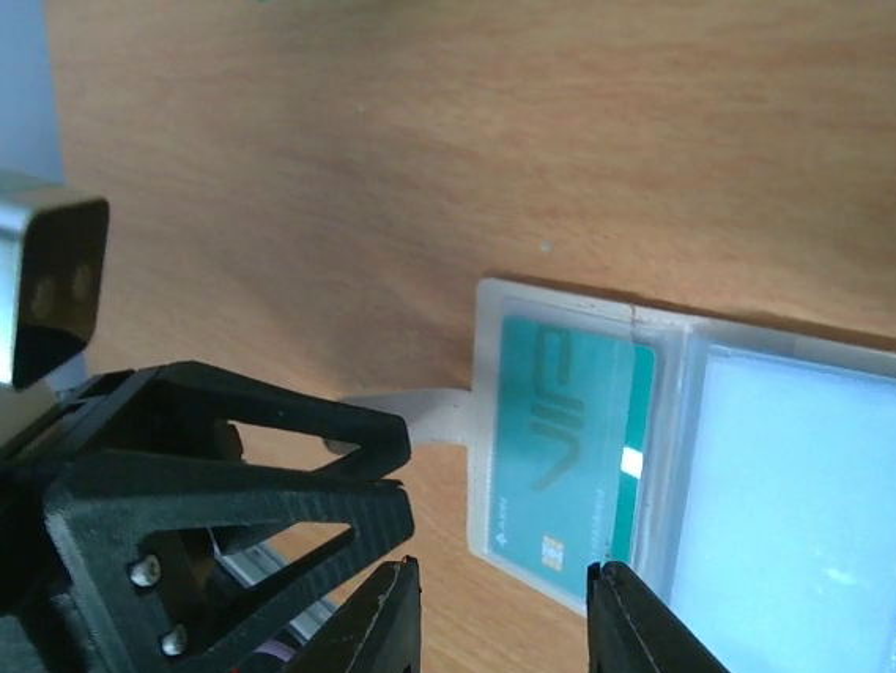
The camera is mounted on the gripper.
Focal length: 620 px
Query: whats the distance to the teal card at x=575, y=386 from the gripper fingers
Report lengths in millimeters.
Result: 98
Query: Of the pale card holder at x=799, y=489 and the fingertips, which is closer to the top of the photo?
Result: the pale card holder at x=799, y=489
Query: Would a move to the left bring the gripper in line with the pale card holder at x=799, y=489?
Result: no
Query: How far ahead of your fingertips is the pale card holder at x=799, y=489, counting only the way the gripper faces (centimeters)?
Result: 4.8
